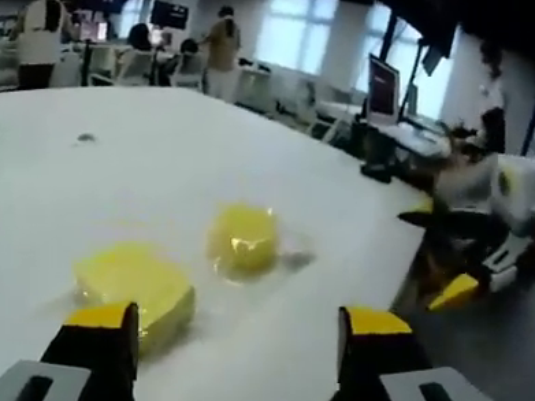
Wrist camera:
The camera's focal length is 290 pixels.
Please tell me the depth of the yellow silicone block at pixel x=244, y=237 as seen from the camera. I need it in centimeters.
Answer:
I'd say 30.5 cm.
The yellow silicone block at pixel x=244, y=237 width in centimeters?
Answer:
About 7.8 cm, judging by the image.
